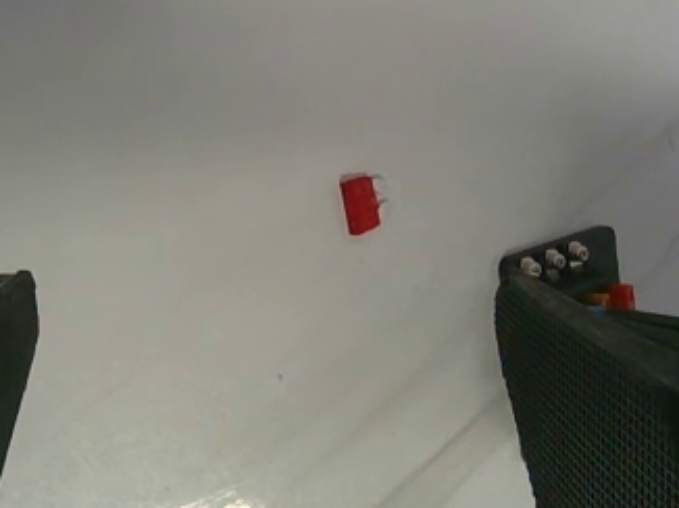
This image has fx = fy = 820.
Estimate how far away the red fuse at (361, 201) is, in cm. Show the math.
Physical size ≈ 1.9 cm
Edges: (357, 176), (367, 231)
Size in the image = sqrt((367 - 357)^2 + (231 - 176)^2) = 56 px
Distance = focal length * physical size / size in the image = 820 * 1.9 / 56 = 27.8 cm
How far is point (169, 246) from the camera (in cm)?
24.3
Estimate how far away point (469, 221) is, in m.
0.312
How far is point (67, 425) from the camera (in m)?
0.225
